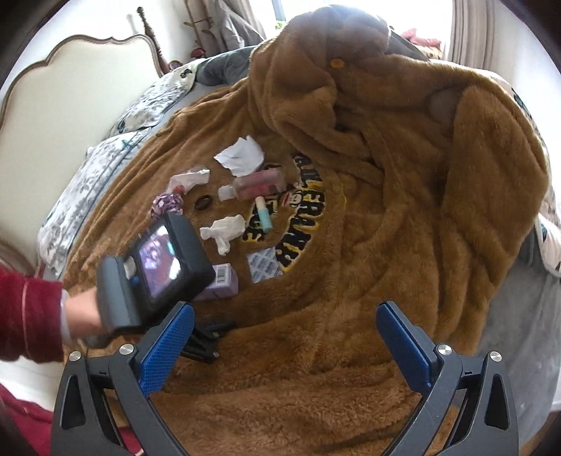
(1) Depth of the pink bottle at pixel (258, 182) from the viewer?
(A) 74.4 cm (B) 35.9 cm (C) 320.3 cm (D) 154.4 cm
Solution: B
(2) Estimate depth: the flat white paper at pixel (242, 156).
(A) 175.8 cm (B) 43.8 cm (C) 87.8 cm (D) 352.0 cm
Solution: B
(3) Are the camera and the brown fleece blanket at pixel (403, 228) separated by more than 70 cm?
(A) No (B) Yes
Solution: A
